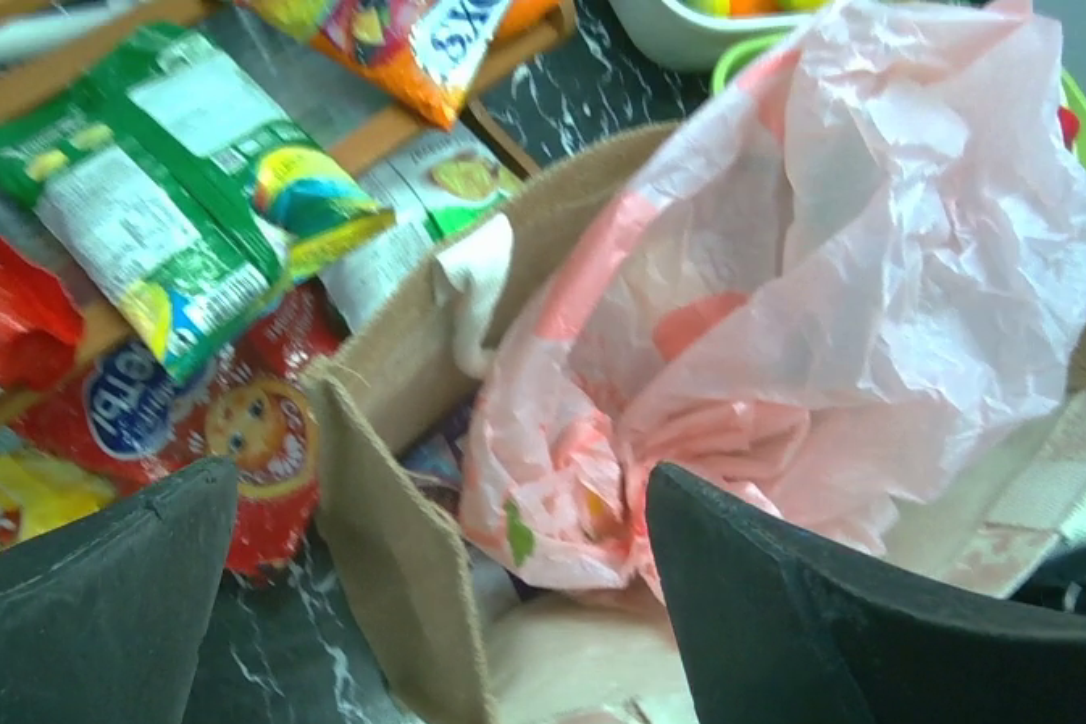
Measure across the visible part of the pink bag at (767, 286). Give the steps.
Actual size ≈ 16.5 cm
Endpoints: (656, 153), (939, 491)
Size in pixels = √((939 - 656)² + (491 - 153)²) = 441 px
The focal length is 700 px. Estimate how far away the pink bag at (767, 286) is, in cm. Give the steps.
Depth = focal length × actual size / size in pixels = 700 × 16.5 / 441 = 26.2 cm
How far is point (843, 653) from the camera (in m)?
0.076
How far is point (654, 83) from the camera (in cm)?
61.8
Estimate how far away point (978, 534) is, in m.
0.278
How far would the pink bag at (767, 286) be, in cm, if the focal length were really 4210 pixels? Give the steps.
Depth = focal length × actual size / size in pixels = 4210 × 16.5 / 441 = 157.5 cm
